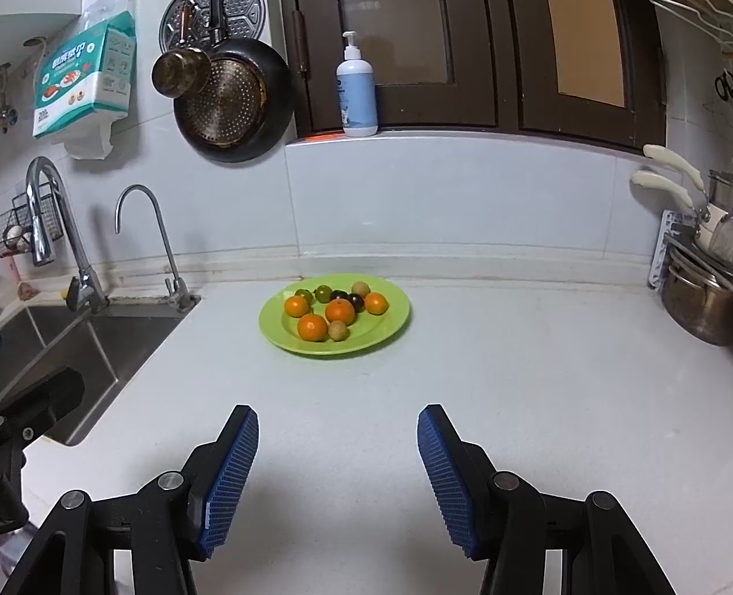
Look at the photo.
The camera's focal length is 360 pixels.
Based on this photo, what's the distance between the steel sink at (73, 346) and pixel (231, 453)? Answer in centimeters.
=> 68.8
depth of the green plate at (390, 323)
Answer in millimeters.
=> 473
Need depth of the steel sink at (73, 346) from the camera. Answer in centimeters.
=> 51.6
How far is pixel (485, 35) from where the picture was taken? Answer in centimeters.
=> 46.4
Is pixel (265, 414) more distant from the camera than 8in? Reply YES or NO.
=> YES
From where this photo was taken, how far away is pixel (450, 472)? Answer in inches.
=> 3.3
